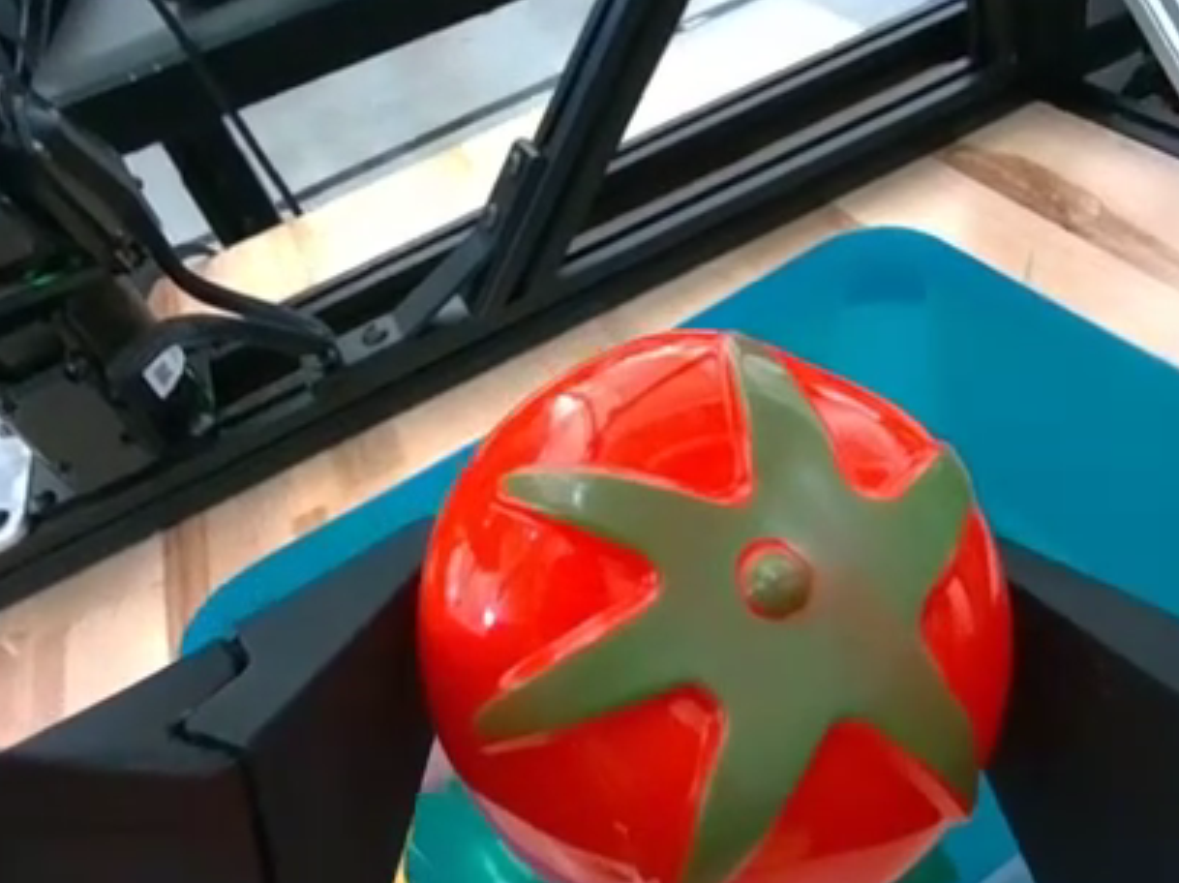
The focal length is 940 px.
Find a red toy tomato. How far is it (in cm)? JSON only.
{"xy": [712, 591], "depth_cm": 7.4}
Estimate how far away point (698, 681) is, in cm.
7.2
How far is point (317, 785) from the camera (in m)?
0.068
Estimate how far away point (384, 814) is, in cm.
8.3
